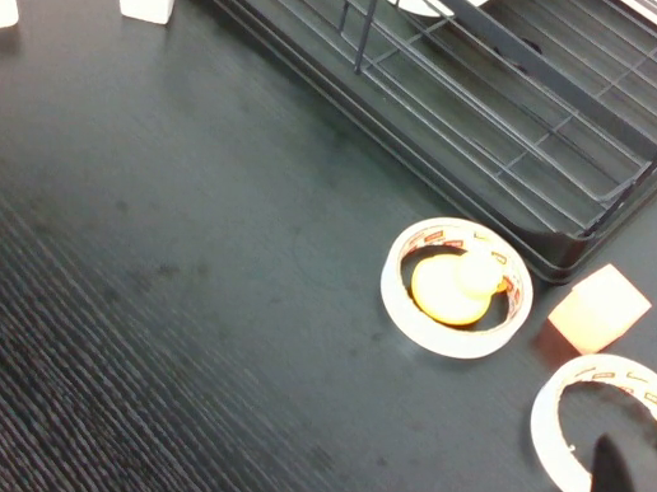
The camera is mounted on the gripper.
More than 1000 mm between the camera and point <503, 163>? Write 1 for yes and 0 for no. 0
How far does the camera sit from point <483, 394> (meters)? 0.460 m
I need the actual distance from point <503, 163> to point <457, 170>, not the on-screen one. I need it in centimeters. 3.9 cm
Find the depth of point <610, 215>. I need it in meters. 0.499 m
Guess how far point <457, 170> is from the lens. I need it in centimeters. 53.6 cm
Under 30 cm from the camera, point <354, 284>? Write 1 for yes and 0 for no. 0
